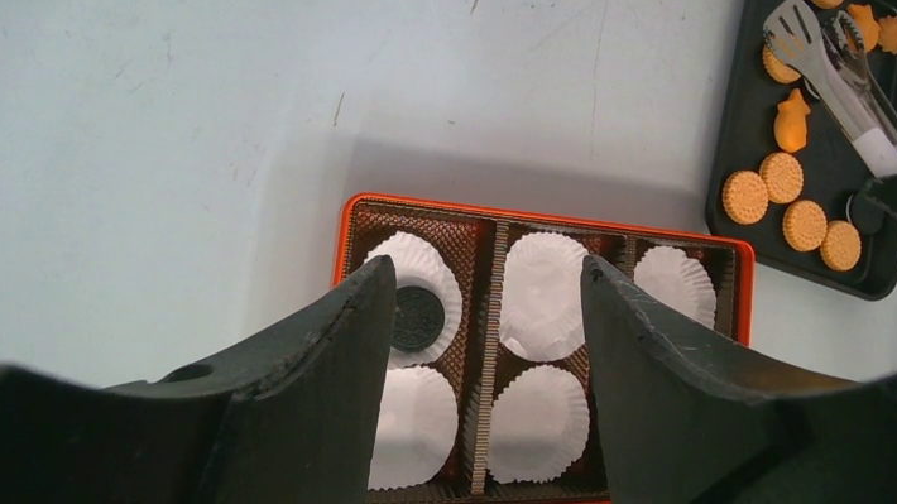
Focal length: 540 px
If the arm picks up the round orange cookie seen at (x=744, y=197) and sets it down on the dark round cookie seen at (x=421, y=313), is its sideways motion in the image leftward?
Answer: yes
Suppose the round orange cookie seen at (x=744, y=197) stays put and the dark round cookie seen at (x=421, y=313) is blown toward it. Would the dark round cookie seen at (x=421, y=313) drift to the right in the photo?
Answer: yes
